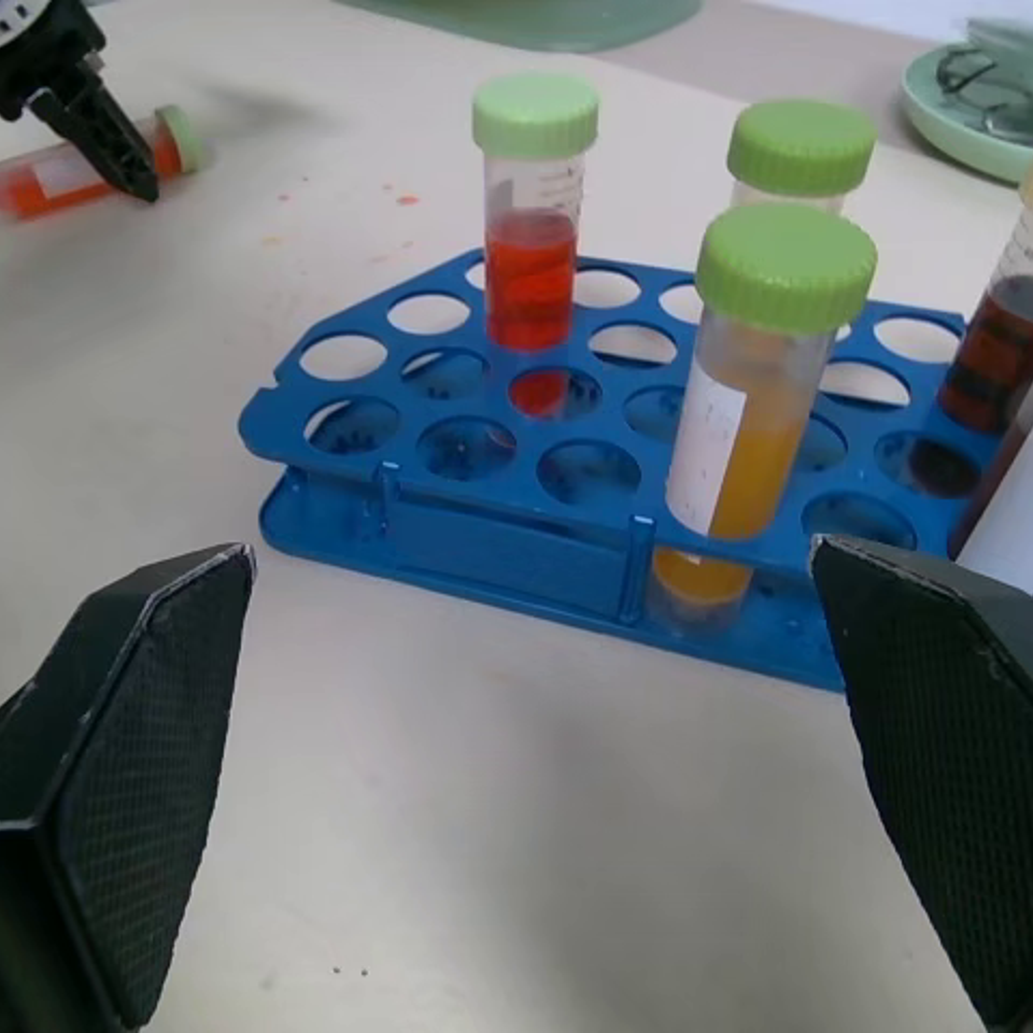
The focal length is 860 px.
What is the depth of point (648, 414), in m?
0.255
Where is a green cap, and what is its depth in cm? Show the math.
Location: (788, 267)
Endpoints: (703, 240), (867, 294)
Apparent size = √((867 - 703)² + (294 - 240)²) = 173 px
Actual size ≈ 3.3 cm
Distance = focal length × actual size / apparent size = 860 × 3.3 / 173 = 16.4 cm
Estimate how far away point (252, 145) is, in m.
0.490
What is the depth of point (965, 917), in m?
0.070
